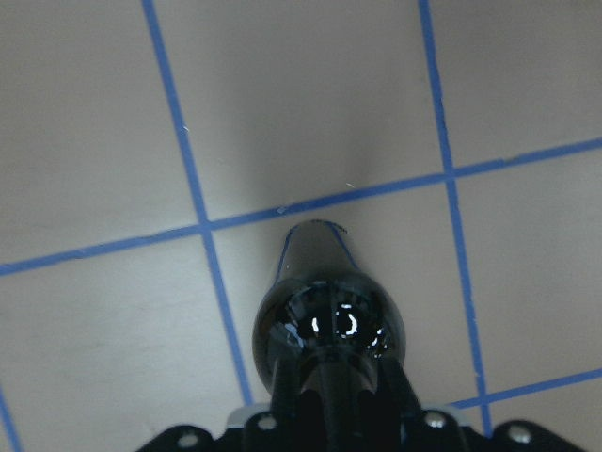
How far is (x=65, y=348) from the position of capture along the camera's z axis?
0.429m

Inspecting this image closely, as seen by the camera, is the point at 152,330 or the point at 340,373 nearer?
the point at 340,373

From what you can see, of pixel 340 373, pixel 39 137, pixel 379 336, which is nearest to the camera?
pixel 340 373

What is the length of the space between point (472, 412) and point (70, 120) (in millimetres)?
496

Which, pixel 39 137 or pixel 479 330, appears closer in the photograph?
pixel 39 137

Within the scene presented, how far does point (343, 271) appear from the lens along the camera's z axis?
0.704 ft

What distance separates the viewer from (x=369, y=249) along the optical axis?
0.430 meters

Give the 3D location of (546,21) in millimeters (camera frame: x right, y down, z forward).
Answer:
(226, -191, 406)

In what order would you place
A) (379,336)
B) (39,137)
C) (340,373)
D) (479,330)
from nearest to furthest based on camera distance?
1. (340,373)
2. (379,336)
3. (39,137)
4. (479,330)

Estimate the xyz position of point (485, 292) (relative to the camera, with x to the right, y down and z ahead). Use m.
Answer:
(0.184, 0.068, 0.443)

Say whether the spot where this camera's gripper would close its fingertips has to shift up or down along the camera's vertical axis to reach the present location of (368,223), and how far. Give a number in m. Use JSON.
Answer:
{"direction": "up", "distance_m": 0.060}

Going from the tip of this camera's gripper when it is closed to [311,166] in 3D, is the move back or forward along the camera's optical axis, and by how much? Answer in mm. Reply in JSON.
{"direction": "forward", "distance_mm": 254}

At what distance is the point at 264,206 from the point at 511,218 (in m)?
0.244

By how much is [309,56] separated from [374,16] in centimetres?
6.9

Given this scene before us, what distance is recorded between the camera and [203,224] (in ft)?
1.370

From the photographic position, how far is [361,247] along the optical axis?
0.429 metres

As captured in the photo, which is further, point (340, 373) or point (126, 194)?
point (126, 194)

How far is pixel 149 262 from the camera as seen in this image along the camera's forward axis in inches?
16.54

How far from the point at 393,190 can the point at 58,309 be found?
345 millimetres

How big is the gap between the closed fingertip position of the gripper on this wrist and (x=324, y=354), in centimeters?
1.7

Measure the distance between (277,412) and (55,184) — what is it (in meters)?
0.375

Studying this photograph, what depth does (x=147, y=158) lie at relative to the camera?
0.406 metres

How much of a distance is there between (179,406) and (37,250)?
207 millimetres

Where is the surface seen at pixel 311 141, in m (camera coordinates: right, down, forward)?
(0.006, -0.079, 0.411)

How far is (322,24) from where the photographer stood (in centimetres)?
39.6

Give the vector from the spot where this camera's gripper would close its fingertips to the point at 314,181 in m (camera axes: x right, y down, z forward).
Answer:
(-0.003, -0.101, 0.257)

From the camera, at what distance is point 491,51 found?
40.7 cm
